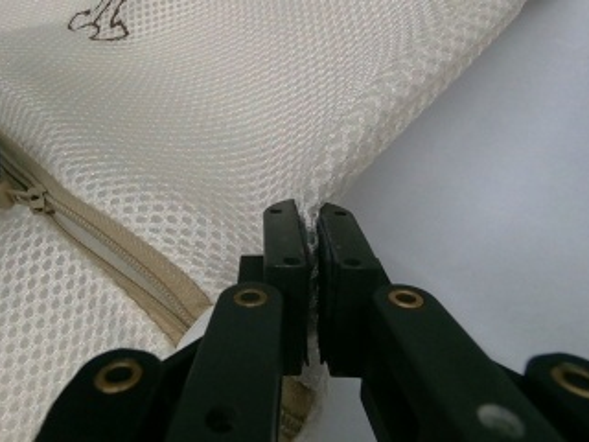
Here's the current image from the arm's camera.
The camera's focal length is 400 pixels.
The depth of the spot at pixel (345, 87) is 0.145 m.
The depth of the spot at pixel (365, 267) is 0.074 m.
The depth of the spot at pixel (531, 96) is 0.165 m.
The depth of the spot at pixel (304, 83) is 0.159 m.
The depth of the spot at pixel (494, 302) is 0.127 m.
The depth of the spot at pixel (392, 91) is 0.118 m.
